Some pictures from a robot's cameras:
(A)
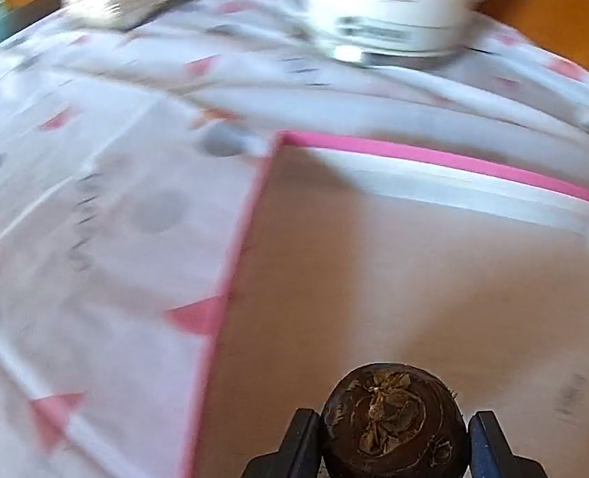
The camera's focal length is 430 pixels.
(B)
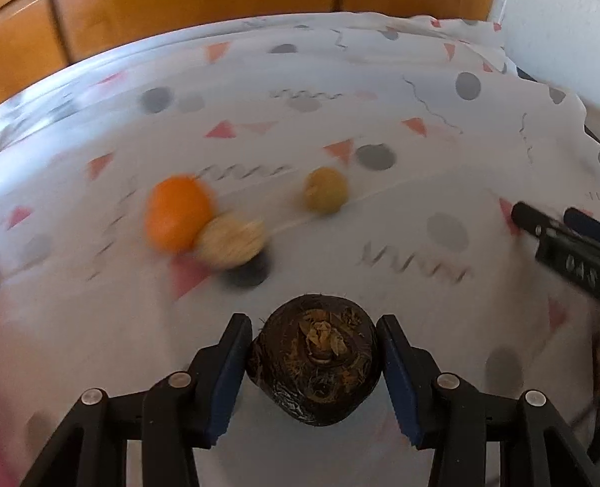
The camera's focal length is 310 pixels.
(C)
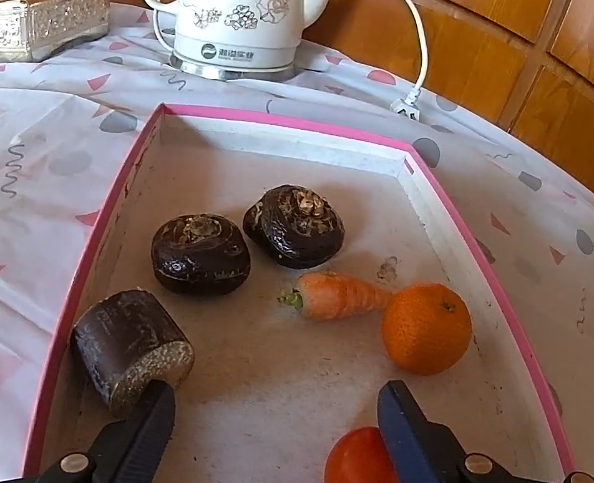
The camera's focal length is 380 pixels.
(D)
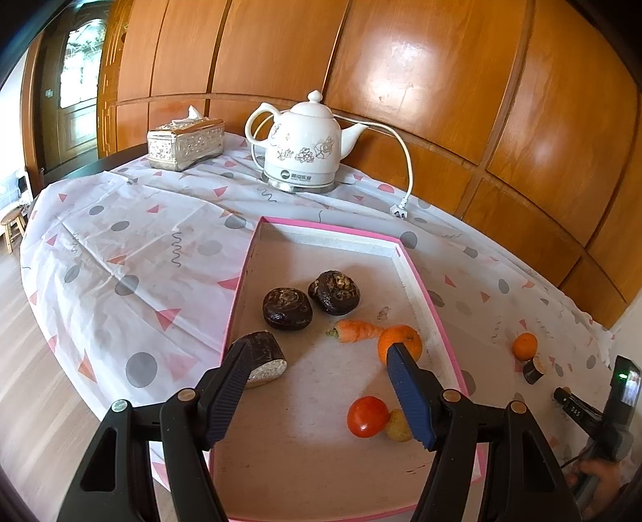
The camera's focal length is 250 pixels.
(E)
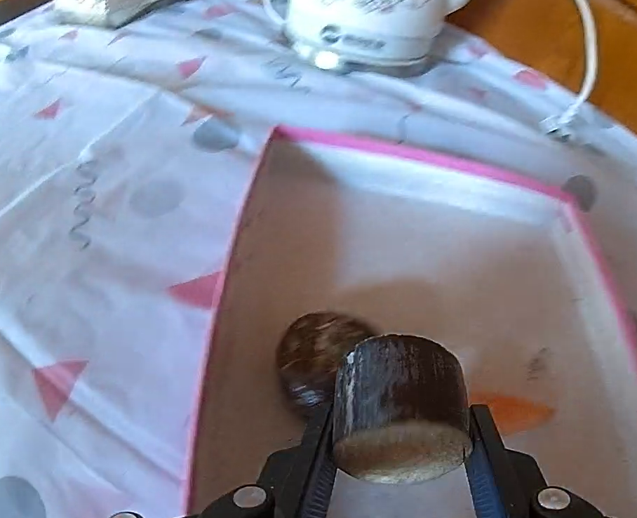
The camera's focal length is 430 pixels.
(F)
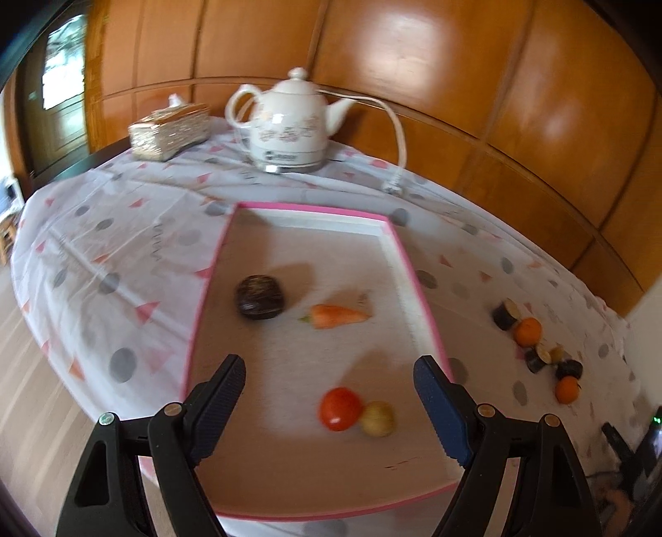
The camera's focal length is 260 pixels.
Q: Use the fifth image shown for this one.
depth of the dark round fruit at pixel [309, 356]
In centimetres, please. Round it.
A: roughly 14 centimeters
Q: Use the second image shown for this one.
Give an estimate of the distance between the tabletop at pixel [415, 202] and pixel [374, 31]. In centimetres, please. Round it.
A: roughly 24 centimeters
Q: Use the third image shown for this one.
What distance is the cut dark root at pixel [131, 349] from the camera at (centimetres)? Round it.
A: roughly 10 centimeters
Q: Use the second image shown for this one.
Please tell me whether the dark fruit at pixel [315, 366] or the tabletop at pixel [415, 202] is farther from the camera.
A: the tabletop
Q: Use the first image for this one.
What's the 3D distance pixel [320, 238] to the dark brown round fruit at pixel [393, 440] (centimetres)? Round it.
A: roughly 11 centimeters
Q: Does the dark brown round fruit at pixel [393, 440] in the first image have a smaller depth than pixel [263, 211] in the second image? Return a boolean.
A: true
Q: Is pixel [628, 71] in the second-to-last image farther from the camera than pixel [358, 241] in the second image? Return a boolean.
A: true
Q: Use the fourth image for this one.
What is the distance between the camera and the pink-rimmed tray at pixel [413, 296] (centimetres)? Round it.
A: roughly 27 centimeters
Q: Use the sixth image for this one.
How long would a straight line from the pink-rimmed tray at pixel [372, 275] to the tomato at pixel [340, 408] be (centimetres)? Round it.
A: roughly 16 centimeters
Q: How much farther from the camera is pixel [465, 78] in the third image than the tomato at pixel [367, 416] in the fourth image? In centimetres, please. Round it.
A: 30 centimeters
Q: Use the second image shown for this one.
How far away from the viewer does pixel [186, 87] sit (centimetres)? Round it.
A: roughly 24 centimeters
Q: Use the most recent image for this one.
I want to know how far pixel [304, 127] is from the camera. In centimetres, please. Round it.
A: roughly 36 centimeters
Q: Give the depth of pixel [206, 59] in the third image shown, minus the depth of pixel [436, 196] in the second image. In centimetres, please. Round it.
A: 19 centimeters
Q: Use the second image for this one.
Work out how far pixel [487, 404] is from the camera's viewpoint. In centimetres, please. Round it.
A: roughly 7 centimeters
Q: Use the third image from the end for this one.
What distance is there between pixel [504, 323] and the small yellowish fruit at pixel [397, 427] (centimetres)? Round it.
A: roughly 29 centimeters
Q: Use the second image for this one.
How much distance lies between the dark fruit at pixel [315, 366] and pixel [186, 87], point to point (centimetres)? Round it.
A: roughly 26 centimeters
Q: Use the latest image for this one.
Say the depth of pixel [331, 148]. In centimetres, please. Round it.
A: roughly 48 centimeters
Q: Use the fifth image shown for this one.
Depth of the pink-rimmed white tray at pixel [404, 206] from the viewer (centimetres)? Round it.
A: roughly 23 centimeters
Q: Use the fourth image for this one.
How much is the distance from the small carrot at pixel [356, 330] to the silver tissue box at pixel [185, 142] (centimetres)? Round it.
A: roughly 50 centimeters
